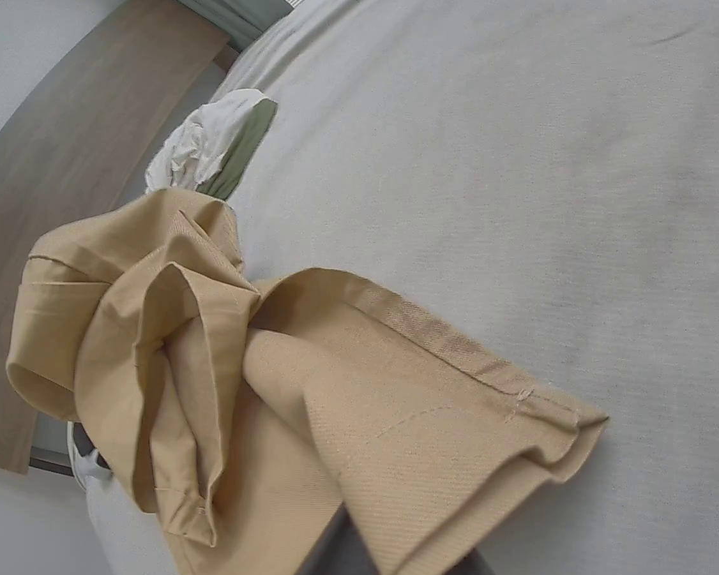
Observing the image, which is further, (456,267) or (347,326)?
(347,326)

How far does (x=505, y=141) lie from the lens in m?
0.14

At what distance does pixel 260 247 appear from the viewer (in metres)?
0.26

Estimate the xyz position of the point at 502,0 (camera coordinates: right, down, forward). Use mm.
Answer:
(101, -216, 186)

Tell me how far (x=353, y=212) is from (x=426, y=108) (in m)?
0.08

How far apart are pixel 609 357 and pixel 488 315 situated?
4.3 centimetres

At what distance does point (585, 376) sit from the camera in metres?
0.08

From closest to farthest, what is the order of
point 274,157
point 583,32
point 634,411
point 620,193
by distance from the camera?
1. point 634,411
2. point 620,193
3. point 583,32
4. point 274,157

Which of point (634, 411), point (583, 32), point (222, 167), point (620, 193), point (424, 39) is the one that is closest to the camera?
point (634, 411)

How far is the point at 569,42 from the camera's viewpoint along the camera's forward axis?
0.430ft

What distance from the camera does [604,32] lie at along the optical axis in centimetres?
11.8

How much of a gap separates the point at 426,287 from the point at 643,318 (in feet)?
0.27

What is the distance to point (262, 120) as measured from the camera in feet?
1.30

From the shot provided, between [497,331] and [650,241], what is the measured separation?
0.197 ft

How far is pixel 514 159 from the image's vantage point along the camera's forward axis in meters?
0.13

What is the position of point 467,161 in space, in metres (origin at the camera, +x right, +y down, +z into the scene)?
(0.051, -0.061, 0.149)

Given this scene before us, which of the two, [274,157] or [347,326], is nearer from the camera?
[347,326]

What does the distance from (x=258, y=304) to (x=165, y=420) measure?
10.0 centimetres

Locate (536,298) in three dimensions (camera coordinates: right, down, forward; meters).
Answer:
(0.060, 0.004, 0.103)

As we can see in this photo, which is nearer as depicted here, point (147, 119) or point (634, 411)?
point (634, 411)

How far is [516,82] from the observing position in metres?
0.15

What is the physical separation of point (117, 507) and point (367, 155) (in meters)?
0.44

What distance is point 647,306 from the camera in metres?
0.08
